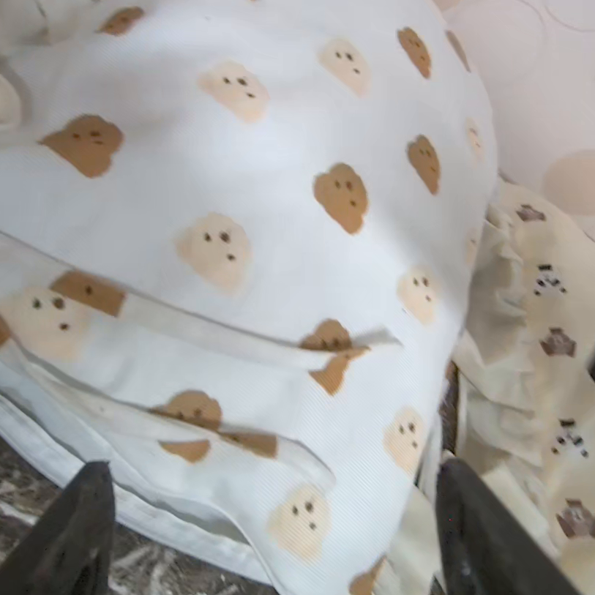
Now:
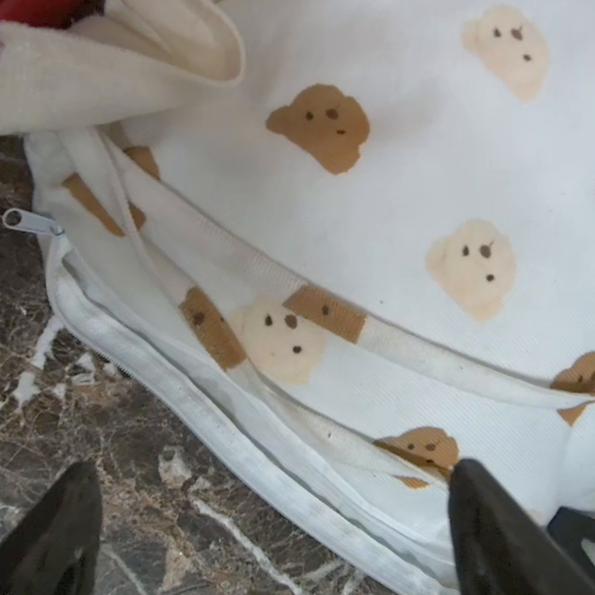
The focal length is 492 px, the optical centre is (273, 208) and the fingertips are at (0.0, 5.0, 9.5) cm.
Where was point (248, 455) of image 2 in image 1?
[49, 451]
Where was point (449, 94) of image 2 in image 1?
[189, 120]
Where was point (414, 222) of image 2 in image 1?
[161, 214]
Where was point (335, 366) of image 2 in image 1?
[101, 339]
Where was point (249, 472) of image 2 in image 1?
[53, 468]
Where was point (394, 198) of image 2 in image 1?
[142, 195]
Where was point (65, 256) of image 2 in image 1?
out of view
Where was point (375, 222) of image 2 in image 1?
[128, 215]
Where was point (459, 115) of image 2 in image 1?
[197, 135]
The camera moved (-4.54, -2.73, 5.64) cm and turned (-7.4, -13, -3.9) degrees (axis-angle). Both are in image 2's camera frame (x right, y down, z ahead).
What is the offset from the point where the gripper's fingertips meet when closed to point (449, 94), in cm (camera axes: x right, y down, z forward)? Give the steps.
Same point in image 1: (189, 120)
Lens distortion: small
With the camera's turn undone = (189, 120) rotated by (7.4, 13, 3.9) degrees = (309, 52)
Parallax in x = 309 - 449 = -140 px
Pixels from centre = 309 - 273 = 36 px
Depth = (focal length * move right - pixels from centre * move ahead) / parallax = (492 * (-4.54) - 36 * 5.64) / (-140) = (-2233.68 - 203.04) / (-140) = -2436.72 / (-140) = 17.4 cm
Right of the camera: about 6.2 cm
Down from the camera: about -3.8 cm
Offset = (right, down, depth) - fingertips = (6.2, -3.8, 17.4) - (0.0, 5.0, 9.5) = (6.2, -8.8, 7.9) cm
Would the fingertips close on that exact spot? no
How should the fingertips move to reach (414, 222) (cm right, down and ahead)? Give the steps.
Same point in image 1: (161, 214)
Lens distortion: small
With the camera's turn undone = (161, 214) rotated by (7.4, 13, 3.9) degrees = (276, 147)
Parallax in x = 276 - 414 = -138 px
Pixels from centre = 276 - 273 = 3 px
Depth = (focal length * move right - pixels from centre * move ahead) / parallax = (492 * (-4.54) - 3 * 5.64) / (-138) = (-2233.68 - 16.92) / (-138) = -2250.6 / (-138) = 16.3 cm
Right of the camera = (x - centre x) * depth / focal length = (414 - 273) * 16.3 / 492 = 4.7 cm
Down from the camera = (y - centre y) * depth / focal length = (222 - 208) * 16.3 / 492 = 0.5 cm
Offset = (right, down, depth) - fingertips = (4.7, 0.5, 16.3) - (0.0, 5.0, 9.5) = (4.7, -4.5, 6.8) cm
Would the fingertips close on that exact spot? no
